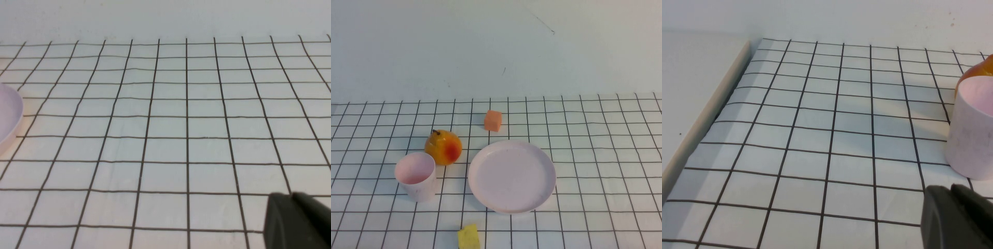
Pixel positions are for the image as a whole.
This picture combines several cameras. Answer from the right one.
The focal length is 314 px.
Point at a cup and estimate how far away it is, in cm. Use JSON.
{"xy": [971, 129], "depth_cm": 29.5}
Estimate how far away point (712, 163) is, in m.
0.324
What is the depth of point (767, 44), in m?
0.544
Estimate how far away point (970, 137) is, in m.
0.300
